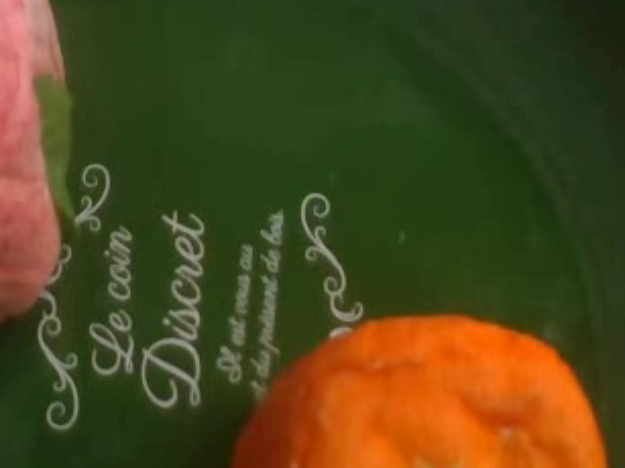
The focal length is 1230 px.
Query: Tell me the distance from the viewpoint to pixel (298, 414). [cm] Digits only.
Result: 18.6
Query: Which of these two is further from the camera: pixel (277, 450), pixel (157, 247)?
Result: pixel (157, 247)
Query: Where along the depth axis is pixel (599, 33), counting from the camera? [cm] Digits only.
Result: 24.7
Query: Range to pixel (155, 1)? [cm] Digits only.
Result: 25.3
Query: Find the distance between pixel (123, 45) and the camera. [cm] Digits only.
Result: 25.0
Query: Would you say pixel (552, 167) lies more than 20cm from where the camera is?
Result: Yes.
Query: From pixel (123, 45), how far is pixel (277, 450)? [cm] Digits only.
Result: 10.0
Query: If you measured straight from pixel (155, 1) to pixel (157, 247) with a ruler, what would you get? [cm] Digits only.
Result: 5.2
